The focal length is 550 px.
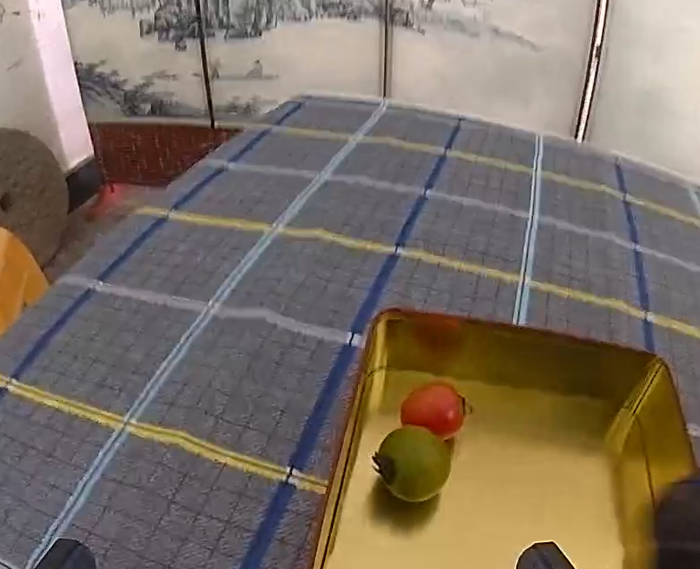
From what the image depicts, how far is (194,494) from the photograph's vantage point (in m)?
0.266

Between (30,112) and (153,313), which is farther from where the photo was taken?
(30,112)

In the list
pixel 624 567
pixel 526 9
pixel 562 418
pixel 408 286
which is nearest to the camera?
pixel 624 567

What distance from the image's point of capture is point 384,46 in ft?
4.067

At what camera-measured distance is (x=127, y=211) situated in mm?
1762

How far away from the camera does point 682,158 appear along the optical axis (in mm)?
941

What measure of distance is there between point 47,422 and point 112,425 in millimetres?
47

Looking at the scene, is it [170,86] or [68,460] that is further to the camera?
[170,86]

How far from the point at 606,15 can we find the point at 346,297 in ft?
2.762

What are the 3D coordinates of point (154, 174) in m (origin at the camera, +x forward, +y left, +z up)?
(1.728, 0.634, 0.384)

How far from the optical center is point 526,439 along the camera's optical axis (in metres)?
0.300

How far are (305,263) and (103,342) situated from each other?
0.547 ft

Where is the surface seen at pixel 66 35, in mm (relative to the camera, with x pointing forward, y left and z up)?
(1466, 864, 845)

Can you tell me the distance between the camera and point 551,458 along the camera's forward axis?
0.290 metres

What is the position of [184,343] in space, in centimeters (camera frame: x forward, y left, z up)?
(35.9, 11.2, -3.8)

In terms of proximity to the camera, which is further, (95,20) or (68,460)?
(95,20)

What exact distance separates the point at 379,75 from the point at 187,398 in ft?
3.748

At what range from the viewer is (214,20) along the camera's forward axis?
4.367 ft

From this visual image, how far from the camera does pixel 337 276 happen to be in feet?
1.378

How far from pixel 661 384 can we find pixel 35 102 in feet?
5.949

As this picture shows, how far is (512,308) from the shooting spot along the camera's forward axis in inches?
15.68

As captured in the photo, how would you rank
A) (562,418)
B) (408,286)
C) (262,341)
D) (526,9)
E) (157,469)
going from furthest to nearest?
(526,9)
(408,286)
(262,341)
(562,418)
(157,469)

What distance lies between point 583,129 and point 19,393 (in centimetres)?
103.9
